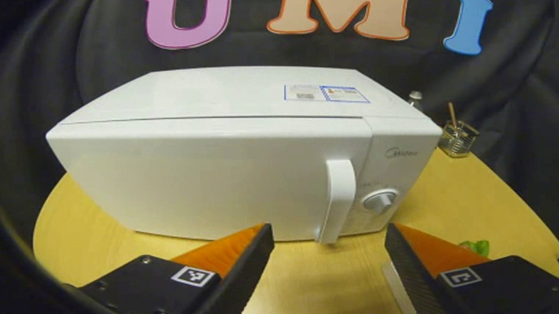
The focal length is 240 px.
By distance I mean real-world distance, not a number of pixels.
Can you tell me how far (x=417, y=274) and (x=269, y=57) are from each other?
575 millimetres

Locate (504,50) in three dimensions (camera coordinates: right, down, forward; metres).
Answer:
(0.679, -0.382, 0.393)

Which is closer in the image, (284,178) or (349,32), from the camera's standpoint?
(284,178)

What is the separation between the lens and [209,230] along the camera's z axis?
11.32 inches

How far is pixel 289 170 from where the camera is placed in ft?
0.668

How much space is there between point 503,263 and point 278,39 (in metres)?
0.594

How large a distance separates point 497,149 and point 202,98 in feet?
3.299

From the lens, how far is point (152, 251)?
298 millimetres

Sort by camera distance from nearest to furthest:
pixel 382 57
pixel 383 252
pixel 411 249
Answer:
pixel 411 249 → pixel 383 252 → pixel 382 57

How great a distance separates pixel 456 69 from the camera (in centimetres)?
49.2

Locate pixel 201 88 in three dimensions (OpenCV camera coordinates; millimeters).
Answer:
(-97, -89, 258)

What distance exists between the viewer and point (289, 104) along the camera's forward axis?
0.215 metres

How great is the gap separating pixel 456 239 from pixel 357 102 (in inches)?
13.03

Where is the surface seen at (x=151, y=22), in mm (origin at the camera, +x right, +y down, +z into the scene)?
(-389, -406, 475)

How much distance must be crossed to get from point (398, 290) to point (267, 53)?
1.992 feet

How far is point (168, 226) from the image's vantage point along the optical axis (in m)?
0.287

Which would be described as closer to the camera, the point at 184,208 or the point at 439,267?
the point at 439,267

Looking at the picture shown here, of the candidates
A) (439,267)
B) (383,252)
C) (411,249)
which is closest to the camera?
(439,267)

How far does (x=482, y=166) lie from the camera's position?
457 mm

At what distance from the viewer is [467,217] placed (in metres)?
0.333

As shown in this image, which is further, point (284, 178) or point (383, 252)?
point (383, 252)

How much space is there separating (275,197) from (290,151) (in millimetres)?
71

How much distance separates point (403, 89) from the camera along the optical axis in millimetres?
565
